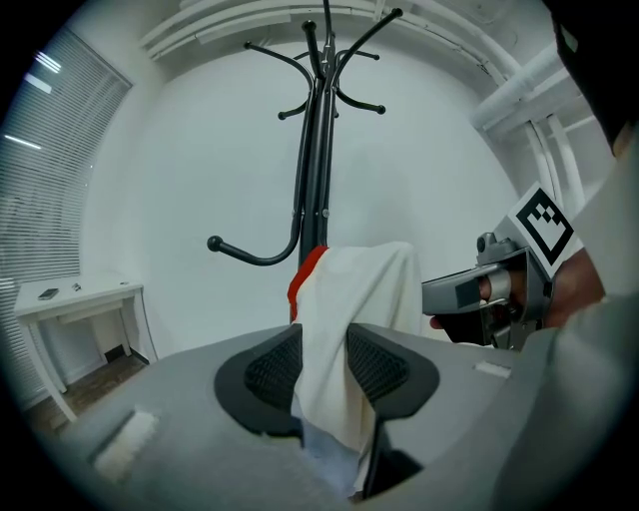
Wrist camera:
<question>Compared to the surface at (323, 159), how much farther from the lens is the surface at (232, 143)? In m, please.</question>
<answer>0.391 m</answer>
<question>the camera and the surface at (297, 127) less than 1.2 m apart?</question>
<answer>Yes</answer>
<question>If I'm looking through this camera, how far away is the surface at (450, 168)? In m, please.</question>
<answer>0.599 m</answer>
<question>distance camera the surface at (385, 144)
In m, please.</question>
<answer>0.597 m</answer>
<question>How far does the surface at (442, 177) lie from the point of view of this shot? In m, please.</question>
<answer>0.601 m</answer>
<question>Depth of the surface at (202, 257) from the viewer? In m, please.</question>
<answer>0.617 m</answer>
